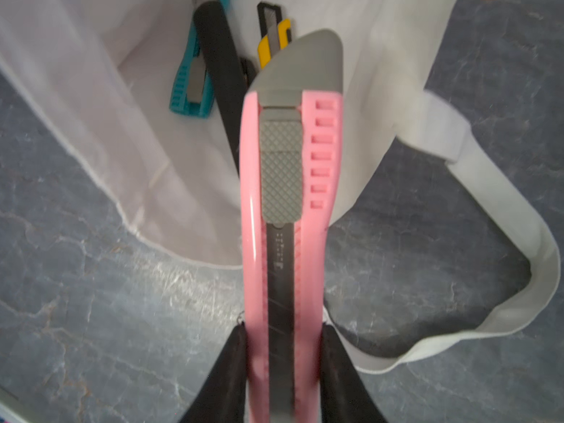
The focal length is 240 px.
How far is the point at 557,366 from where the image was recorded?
20.3 centimetres

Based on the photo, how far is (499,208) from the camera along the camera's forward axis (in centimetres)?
20.3

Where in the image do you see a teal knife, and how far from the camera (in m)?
(189, 90), 0.204 m

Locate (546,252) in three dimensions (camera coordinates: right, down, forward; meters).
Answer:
(0.216, 0.031, 0.202)

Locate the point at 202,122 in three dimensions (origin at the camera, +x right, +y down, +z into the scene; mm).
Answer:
(-71, -74, 213)

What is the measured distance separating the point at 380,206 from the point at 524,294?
0.13 m

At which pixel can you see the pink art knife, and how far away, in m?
(287, 181), 0.075 m

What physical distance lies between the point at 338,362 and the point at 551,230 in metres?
0.24

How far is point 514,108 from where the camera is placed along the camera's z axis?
203mm

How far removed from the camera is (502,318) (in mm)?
204

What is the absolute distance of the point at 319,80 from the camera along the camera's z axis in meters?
0.07

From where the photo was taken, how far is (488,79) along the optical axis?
0.20 meters

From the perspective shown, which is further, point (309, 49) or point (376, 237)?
point (376, 237)

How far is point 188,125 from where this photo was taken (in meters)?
0.21

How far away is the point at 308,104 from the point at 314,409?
96mm

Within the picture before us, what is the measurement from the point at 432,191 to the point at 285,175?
0.18m

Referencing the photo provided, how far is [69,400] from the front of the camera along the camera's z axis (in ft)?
0.72

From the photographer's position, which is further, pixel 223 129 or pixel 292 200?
pixel 223 129
